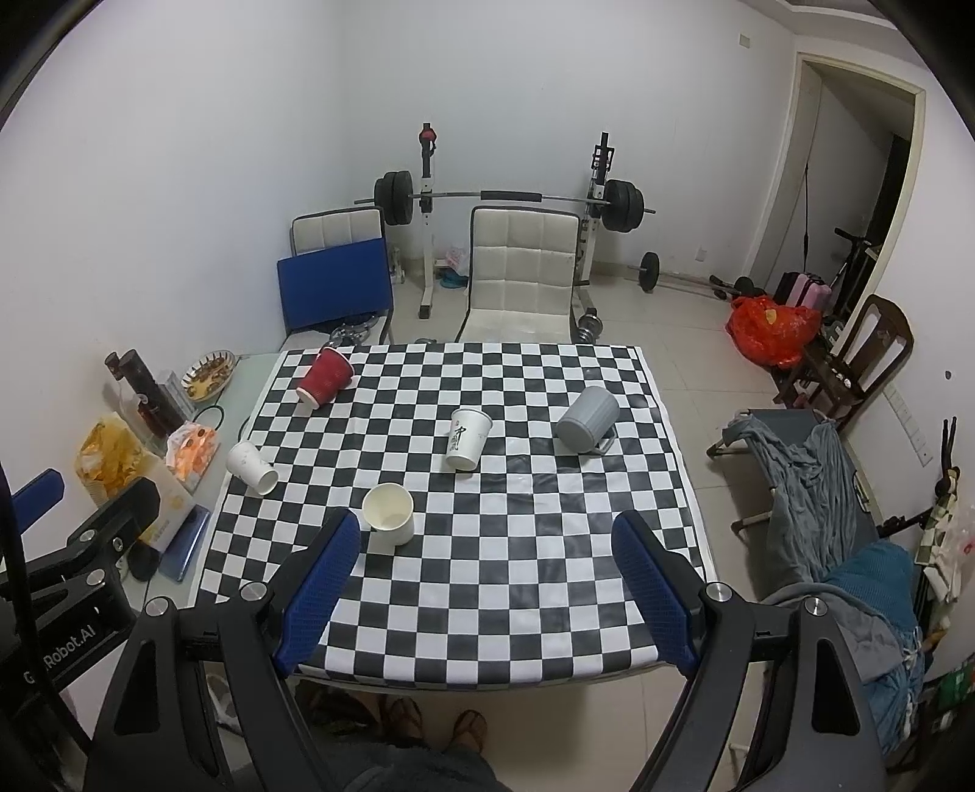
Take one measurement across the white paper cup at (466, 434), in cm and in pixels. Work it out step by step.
True size ≈ 10.8 cm
Endpoints: (454, 468), (476, 409)
Apparent size = √((476 - 454)² + (468 - 409)²) = 63 px
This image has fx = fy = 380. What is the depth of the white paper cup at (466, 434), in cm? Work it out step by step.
Depth = focal length × true size / apparent size = 380 × 10.8 / 63 = 65.1 cm
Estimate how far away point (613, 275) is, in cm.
258.0
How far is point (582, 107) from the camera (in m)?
1.65
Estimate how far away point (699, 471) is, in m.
1.48
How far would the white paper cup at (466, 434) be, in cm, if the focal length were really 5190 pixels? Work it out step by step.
Depth = focal length × true size / apparent size = 5190 × 10.8 / 63 = 889.7 cm
